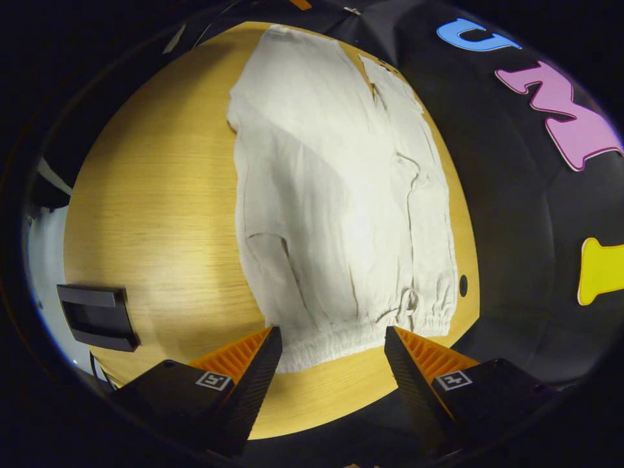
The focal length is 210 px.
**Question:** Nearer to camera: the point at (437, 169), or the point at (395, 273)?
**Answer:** the point at (395, 273)

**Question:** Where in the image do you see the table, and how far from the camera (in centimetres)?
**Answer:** (156, 214), 12.9 centimetres

